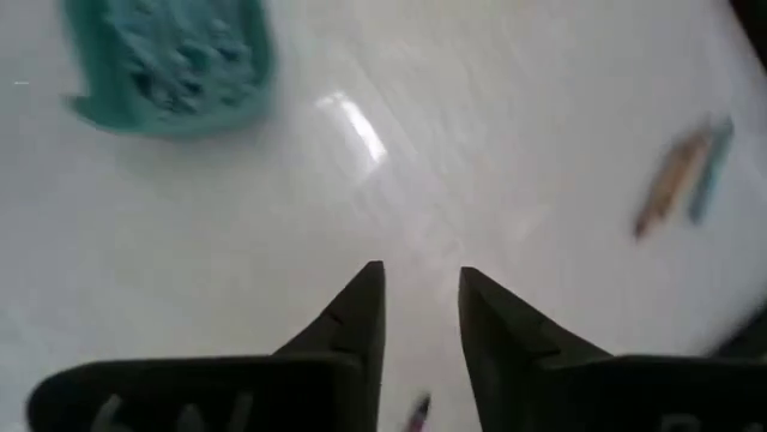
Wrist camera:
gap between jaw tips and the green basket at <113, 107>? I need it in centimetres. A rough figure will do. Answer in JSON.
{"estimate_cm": 21}
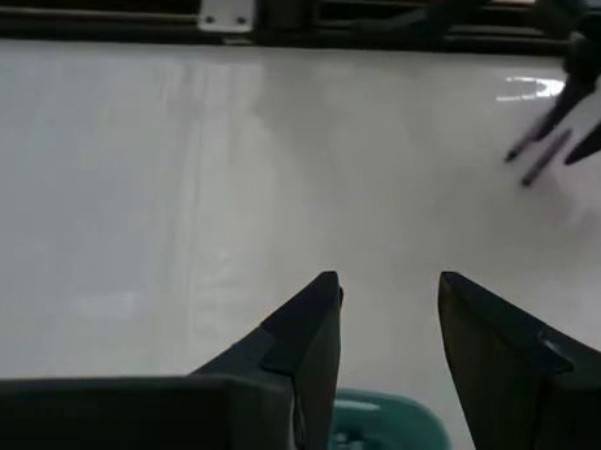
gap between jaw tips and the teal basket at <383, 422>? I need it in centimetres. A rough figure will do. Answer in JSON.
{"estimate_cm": 16}
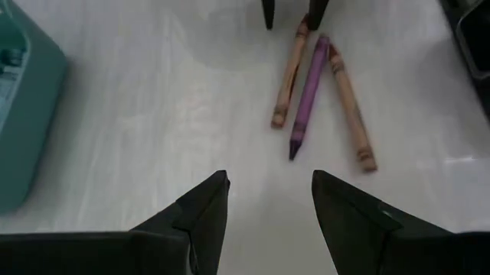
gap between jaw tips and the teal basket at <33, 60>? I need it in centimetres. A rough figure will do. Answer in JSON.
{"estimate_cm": 18}
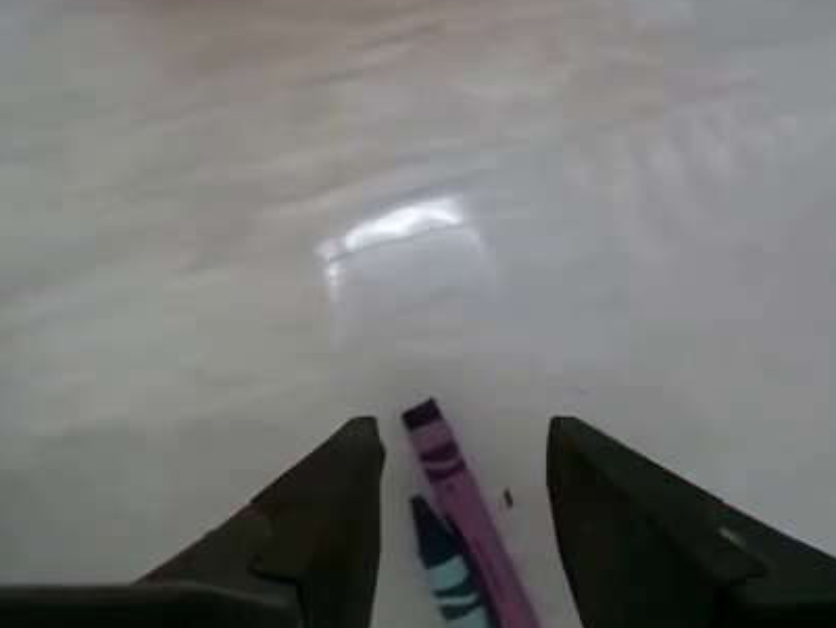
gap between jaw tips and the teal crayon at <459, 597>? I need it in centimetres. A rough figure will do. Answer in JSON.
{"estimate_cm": 4}
